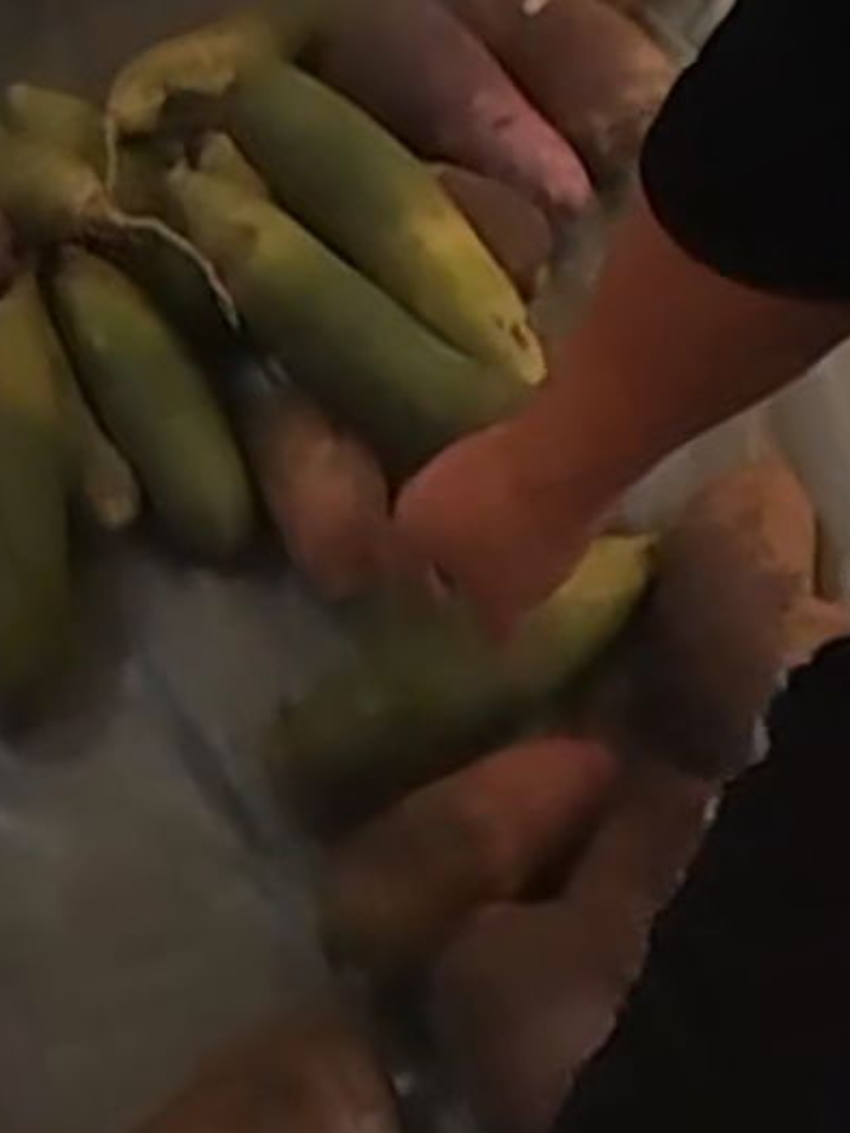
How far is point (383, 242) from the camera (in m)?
0.779
